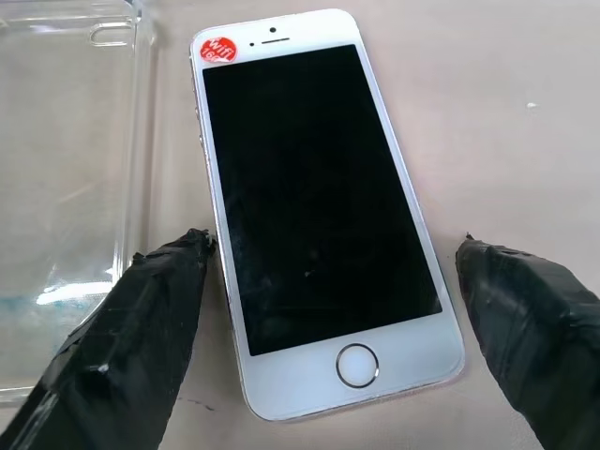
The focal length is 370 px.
Could you estimate how far point x=206, y=180 is from the camera? Tell me briefly.
Along the camera's viewing axis, point x=206, y=180 is 113 mm out.
Tell me the distance from the camera to point x=187, y=261. Answer in a sentence.
From the viewpoint of this photo, point x=187, y=261 is 83 mm away.
Looking at this photo, is point x=94, y=227 farther from the camera than point x=72, y=16?
no
distance camera point x=303, y=350
Answer in a sentence.
From where the picture was taken, point x=303, y=350 is about 90 mm away.
Tell me the distance from the camera to point x=185, y=269. Tell me briefly.
In camera coordinates, point x=185, y=269 has a depth of 80 mm.
Between point x=303, y=350 and point x=72, y=16, what's the distance? Tell me briefly.
The distance separating point x=303, y=350 and point x=72, y=16 is roughly 141 mm.
Please tell me the depth of point x=380, y=260 as seen from the camera. Tell me briefly.
The range from the camera to point x=380, y=260 is 99 mm.
